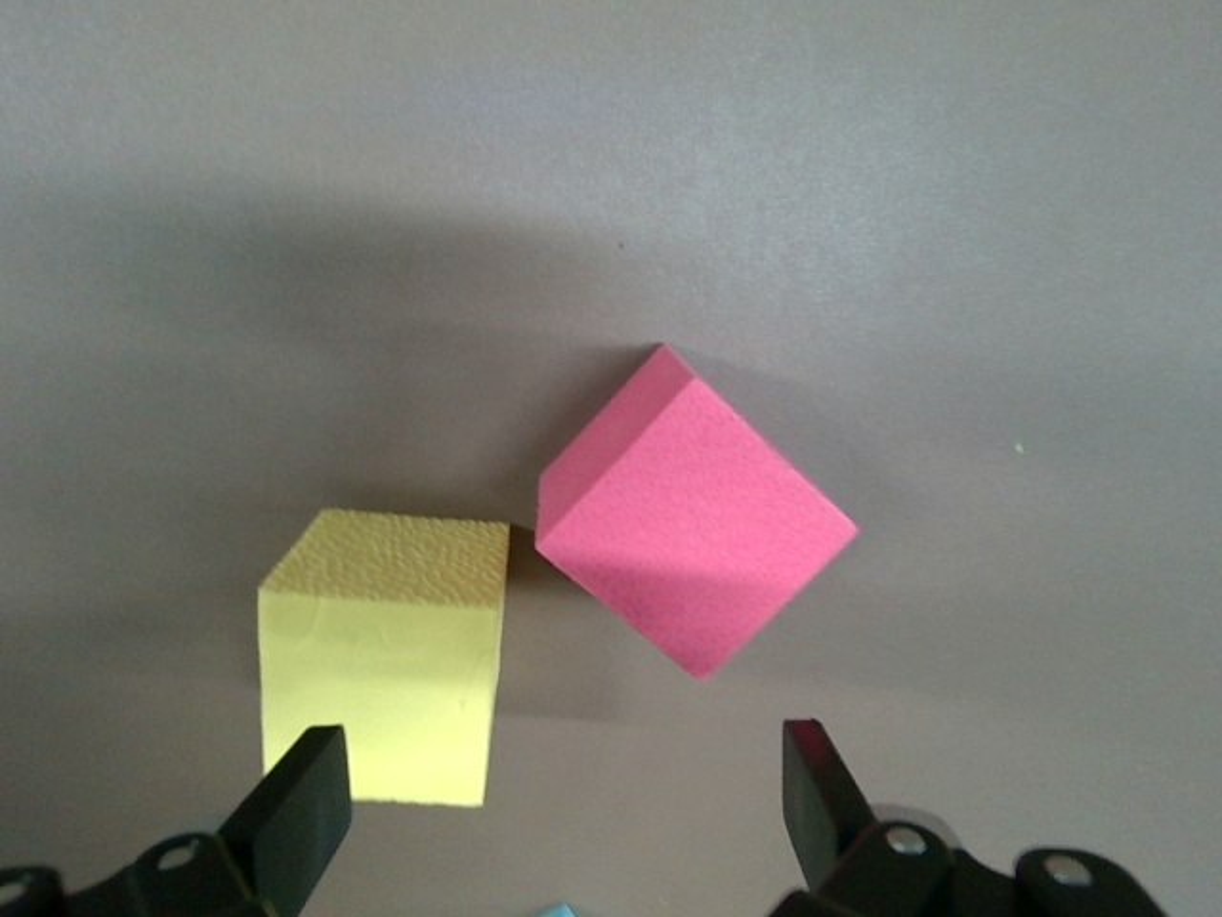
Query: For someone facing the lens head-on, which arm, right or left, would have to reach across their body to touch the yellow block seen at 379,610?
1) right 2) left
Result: 2
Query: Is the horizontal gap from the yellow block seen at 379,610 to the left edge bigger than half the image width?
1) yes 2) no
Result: 2
